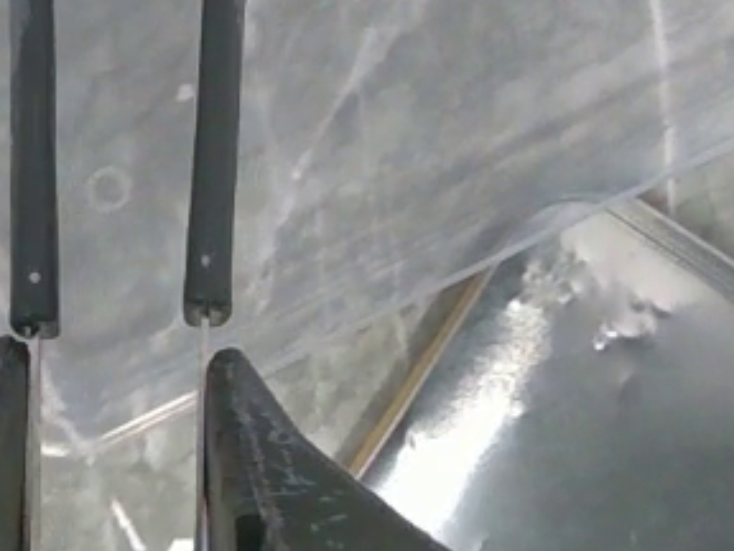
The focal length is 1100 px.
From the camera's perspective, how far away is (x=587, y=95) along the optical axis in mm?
300

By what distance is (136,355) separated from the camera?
285 mm

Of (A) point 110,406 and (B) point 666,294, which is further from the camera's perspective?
(B) point 666,294

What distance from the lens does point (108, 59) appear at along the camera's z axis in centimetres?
27.4

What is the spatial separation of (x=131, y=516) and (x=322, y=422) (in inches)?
2.24

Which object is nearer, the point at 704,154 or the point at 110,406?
the point at 110,406

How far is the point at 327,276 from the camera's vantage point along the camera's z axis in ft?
0.959

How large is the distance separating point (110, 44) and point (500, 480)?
0.155 meters

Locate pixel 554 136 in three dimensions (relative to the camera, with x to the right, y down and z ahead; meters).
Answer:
(0.047, -0.037, 0.300)

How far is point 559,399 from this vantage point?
30.8cm

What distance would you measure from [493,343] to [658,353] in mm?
45

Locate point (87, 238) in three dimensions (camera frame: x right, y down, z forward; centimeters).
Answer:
(-7.3, -1.0, 27.9)

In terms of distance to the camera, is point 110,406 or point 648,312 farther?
point 648,312

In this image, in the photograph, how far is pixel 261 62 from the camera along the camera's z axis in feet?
0.926

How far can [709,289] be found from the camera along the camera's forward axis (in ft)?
1.025

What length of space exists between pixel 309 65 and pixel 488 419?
0.346 feet

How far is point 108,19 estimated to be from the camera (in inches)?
10.75

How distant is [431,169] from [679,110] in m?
0.067

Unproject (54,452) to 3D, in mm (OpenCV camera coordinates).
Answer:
(-83, 47, 284)

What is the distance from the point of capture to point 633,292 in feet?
1.011

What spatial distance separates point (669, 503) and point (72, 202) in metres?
0.180
